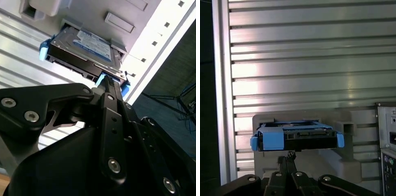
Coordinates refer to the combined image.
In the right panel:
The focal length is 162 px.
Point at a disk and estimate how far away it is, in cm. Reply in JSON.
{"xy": [296, 137], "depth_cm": 20.5}
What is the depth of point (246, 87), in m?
0.362
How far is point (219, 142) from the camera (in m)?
0.357
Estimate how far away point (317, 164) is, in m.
0.352
